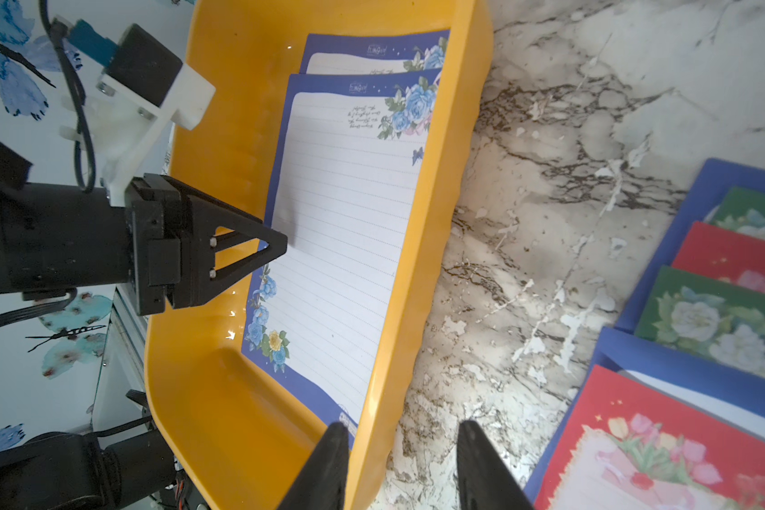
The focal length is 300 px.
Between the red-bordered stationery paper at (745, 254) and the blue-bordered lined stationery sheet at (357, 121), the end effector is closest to the red-bordered stationery paper.
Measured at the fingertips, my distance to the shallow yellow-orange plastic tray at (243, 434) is twenty-two centimetres.
